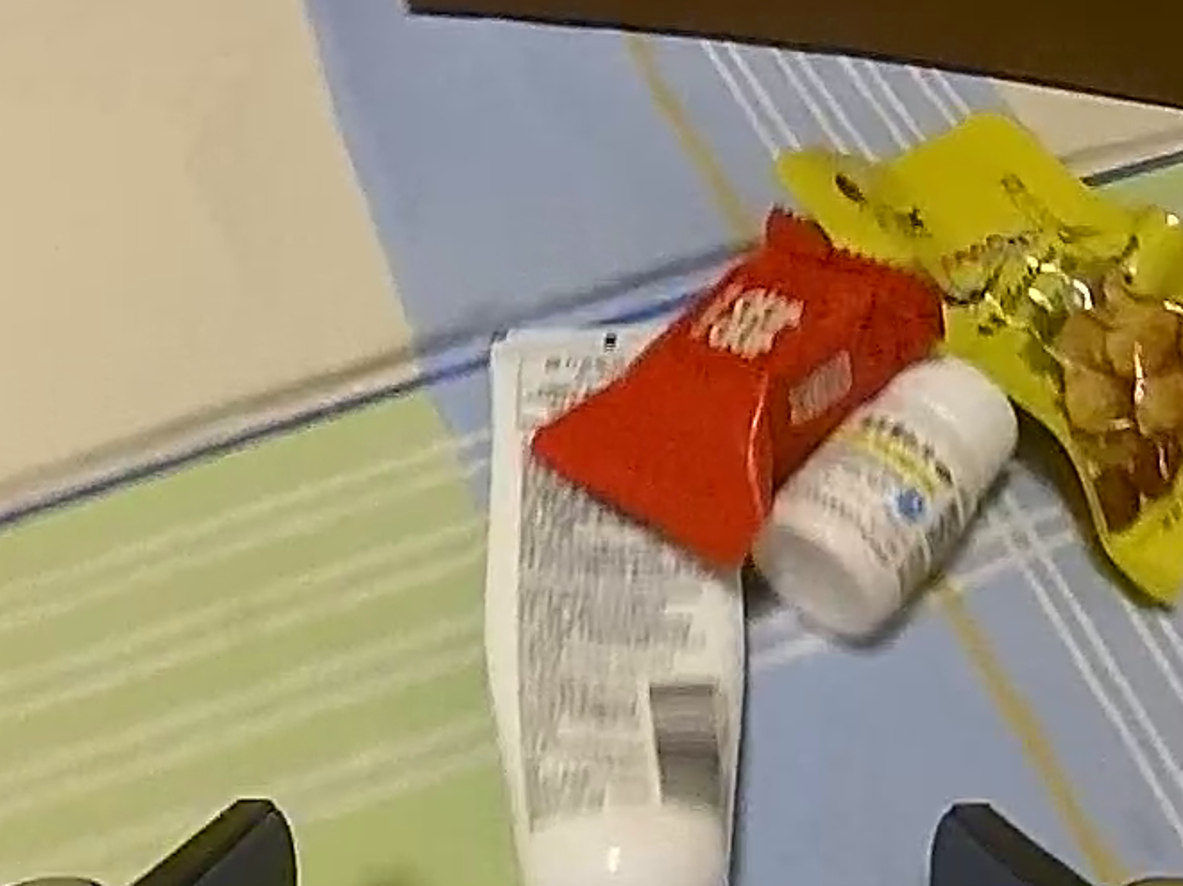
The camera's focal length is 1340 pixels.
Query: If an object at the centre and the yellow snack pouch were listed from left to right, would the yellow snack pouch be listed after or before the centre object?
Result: After
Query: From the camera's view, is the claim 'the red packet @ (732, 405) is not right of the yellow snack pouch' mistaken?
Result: No
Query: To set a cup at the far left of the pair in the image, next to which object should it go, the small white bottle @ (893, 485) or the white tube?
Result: The white tube
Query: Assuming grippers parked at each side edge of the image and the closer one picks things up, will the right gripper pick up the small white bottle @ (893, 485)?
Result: Yes
